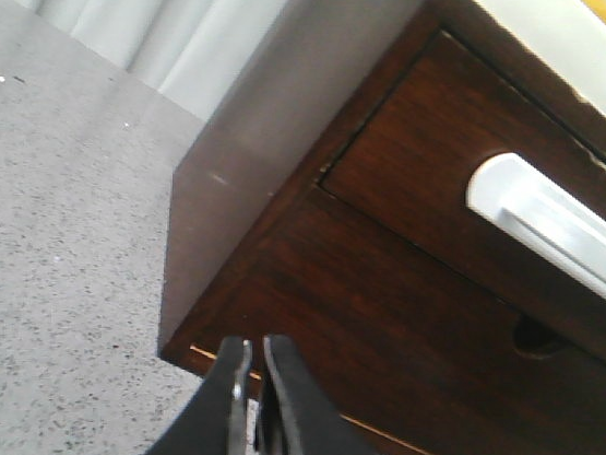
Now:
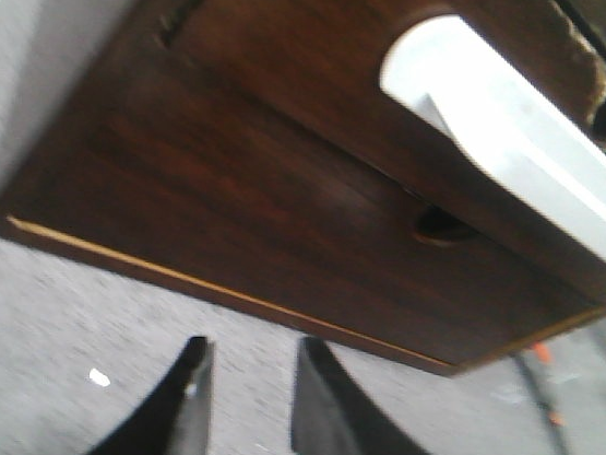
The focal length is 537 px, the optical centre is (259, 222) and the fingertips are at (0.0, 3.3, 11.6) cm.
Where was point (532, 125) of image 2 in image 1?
[584, 224]
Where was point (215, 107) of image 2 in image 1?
[350, 232]
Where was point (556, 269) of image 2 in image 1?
out of view
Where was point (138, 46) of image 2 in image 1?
[302, 187]
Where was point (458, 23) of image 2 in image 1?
[514, 157]
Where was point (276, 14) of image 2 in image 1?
[392, 159]
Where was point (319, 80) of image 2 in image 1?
[423, 204]
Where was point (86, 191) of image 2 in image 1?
[250, 312]
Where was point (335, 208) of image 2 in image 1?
[443, 321]
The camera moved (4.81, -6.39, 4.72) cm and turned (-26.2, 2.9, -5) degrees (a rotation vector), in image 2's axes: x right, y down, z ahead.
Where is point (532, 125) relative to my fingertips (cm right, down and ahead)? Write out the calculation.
Match in image 1: (584, 224)
Lens distortion: small
With the camera's turn undone = (584, 224) rotated by (26.2, -2.9, 5) degrees = (586, -4)
Parallax in y = -4 - 125 = -129 px
Pixels from centre = -4 - 222 = -226 px
Depth = (focal length × move down - pixels from centre × move ahead) / parallax = (537 × (-6.39) - (-226) × 4.72) / (-129) = (-3431.43 - (-1066.72)) / (-129) = -2364.71 / (-129) = 18.3 cm
Right of the camera = (x - centre x) × depth / focal length = (532 - 259) × 18.3 / 537 = 9.3 cm
Down from the camera = (y - centre y) × depth / focal length = (125 - 222) × 18.3 / 537 = -3.3 cm
From the fingertips = (right, down, depth) - fingertips = (9.3, -3.3, 18.3) - (0.0, 3.3, 11.6) = (9.3, -6.6, 6.7) cm
Between the fingers? no
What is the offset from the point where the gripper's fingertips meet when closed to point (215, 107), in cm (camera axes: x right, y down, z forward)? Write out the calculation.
Match in image 1: (350, 232)
Lens distortion: small
With the camera's turn undone = (350, 232) rotated by (26.2, -2.9, 5) degrees = (340, -21)
Parallax in y = -21 - 107 = -128 px
Pixels from centre = -21 - 222 = -243 px
Depth = (focal length × move down - pixels from centre × move ahead) / parallax = (537 × (-6.39) - (-243) × 4.72) / (-128) = (-3431.43 - (-1146.96)) / (-128) = -2284.47 / (-128) = 17.8 cm
Right of the camera = (x - centre x) × depth / focal length = (215 - 259) × 17.8 / 537 = -1.5 cm
Down from the camera = (y - centre y) × depth / focal length = (107 - 222) × 17.8 / 537 = -3.8 cm
From the fingertips = (right, down, depth) - fingertips = (-1.5, -3.8, 17.8) - (0.0, 3.3, 11.6) = (-1.5, -7.1, 6.2) cm
Between the fingers? no
